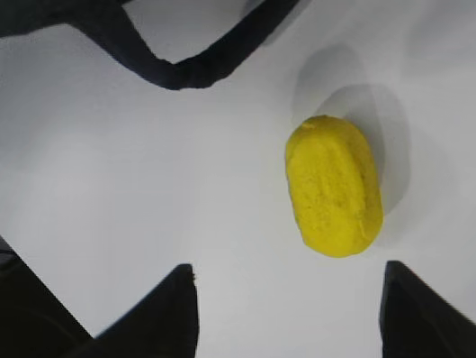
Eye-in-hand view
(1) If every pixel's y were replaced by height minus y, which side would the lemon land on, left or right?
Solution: Right.
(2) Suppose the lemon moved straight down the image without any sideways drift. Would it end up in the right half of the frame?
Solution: Yes.
